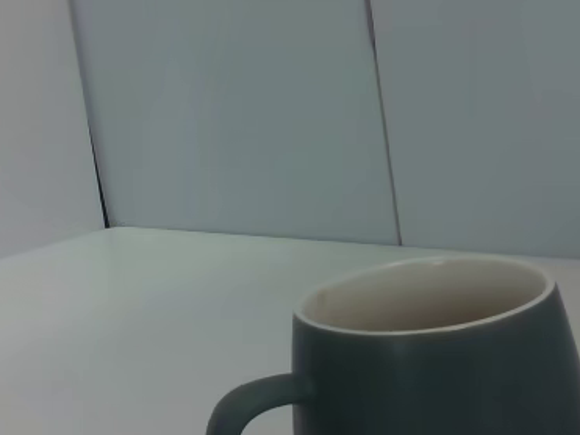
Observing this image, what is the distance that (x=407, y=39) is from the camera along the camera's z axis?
2.225 ft

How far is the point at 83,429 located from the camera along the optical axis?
465 mm

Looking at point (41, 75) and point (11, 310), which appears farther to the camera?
point (41, 75)

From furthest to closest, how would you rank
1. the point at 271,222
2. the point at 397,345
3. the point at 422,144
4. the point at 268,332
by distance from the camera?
the point at 271,222 → the point at 422,144 → the point at 268,332 → the point at 397,345

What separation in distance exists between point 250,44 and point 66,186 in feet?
0.95

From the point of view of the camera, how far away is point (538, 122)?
623 mm

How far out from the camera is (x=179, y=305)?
663mm

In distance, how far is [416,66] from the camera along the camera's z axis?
679mm

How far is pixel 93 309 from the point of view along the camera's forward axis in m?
0.69

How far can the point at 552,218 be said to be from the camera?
0.63 metres

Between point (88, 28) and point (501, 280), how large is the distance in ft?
2.38

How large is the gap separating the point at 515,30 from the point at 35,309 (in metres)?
0.40

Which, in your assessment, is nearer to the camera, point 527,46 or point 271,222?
point 527,46

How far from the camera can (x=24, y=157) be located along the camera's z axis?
0.93 meters

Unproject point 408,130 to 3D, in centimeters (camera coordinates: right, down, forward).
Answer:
(8.7, -6.4, 69.8)

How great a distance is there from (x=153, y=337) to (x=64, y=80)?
1.467 ft

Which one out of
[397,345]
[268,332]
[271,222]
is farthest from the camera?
[271,222]

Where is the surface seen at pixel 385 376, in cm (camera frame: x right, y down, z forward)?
(2.6, 4.3, 25.8)

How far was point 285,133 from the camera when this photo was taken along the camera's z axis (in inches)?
31.13

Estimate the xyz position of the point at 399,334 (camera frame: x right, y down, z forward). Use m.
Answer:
(0.029, 0.031, 0.255)

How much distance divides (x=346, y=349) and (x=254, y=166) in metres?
0.57

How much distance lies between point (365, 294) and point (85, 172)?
706mm

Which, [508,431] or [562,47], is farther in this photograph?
[562,47]
